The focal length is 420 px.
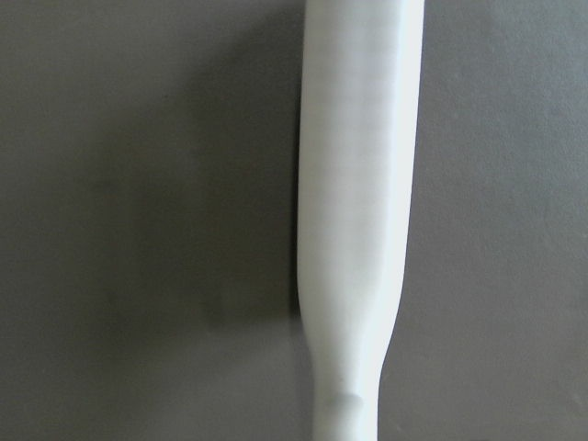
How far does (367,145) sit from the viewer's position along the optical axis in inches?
5.64

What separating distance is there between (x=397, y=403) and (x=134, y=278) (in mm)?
150

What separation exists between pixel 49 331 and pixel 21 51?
140 mm

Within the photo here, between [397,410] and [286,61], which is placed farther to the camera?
[397,410]

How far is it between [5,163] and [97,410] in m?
0.136

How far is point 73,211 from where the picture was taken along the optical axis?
21.2 cm

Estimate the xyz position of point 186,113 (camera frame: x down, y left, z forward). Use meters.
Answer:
(-0.051, 0.052, 0.204)

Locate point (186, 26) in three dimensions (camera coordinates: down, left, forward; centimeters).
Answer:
(-9.0, 5.1, 19.8)

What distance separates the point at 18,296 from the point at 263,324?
0.419ft

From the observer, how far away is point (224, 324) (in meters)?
0.218

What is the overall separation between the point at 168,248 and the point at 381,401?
13.5 centimetres

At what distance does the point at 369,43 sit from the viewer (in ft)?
0.471

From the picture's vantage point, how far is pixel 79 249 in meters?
0.215

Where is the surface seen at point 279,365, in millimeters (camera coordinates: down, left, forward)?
(75, 8, 219)

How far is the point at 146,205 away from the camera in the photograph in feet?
0.691

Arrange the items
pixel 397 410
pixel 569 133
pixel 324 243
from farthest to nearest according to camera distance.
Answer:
pixel 397 410, pixel 569 133, pixel 324 243

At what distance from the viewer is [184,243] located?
213 mm

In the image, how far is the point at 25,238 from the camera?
8.47 inches

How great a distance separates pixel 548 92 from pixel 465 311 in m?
0.111

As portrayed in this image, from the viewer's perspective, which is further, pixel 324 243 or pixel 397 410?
pixel 397 410

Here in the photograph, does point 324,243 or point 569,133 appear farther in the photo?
point 569,133

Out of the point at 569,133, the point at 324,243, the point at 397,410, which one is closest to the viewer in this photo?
the point at 324,243

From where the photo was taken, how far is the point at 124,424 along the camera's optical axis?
227 mm
